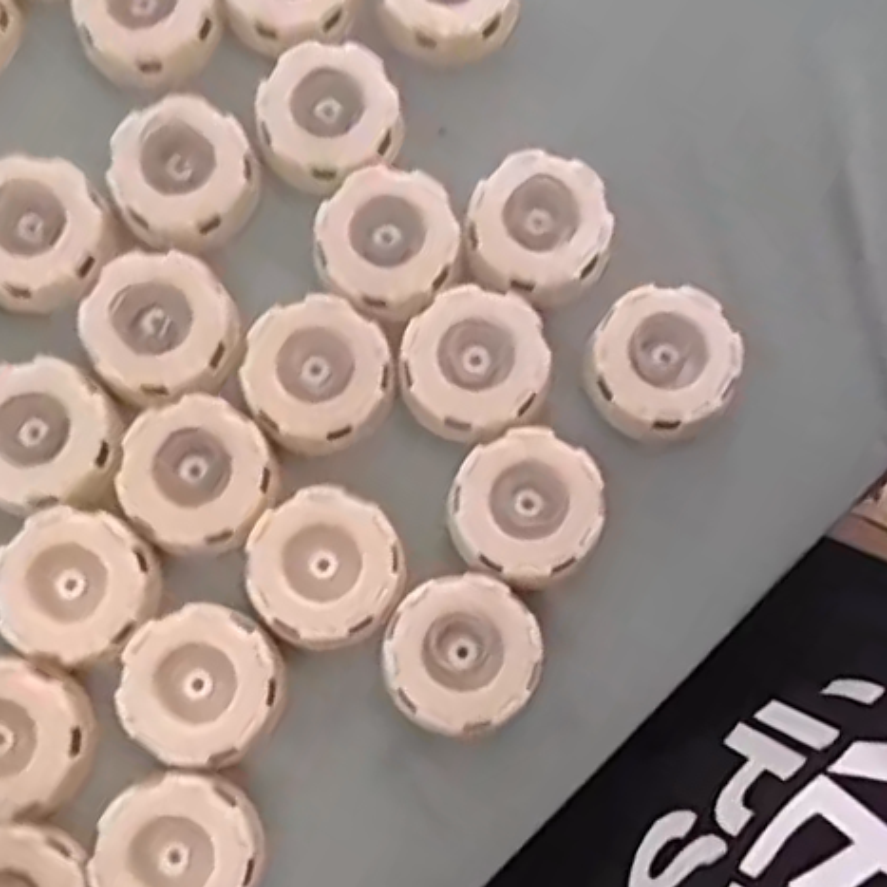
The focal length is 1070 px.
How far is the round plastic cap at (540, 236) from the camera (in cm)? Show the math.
Edge pixels: (540, 149), (540, 306)
True span: about 6.8 cm
Span in pixels = 306 - 149 = 157 px
Distance from the camera = focal length * true span / span in pixels = 1070 * 6.8 / 157 = 46.3 cm
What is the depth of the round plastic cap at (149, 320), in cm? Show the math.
Edge pixels: (76, 328), (241, 328)
True span: about 6.8 cm
Span in pixels = 241 - 76 = 165 px
Distance from the camera = focal length * true span / span in pixels = 1070 * 6.8 / 165 = 44.1 cm
